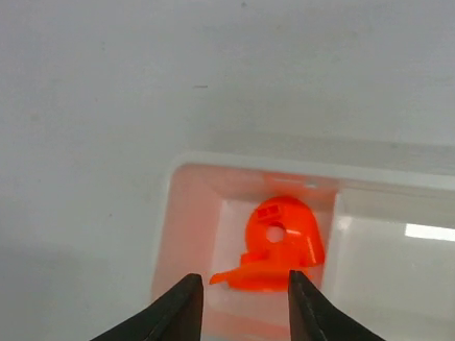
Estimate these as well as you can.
Which direction, right or left, would you tug the tray located at 425,177 to get it nearer the middle of the image? -> Left
To slide the tray located at 425,177 to the nearest side edge of the photo, which way should it move, right or left? -> Right
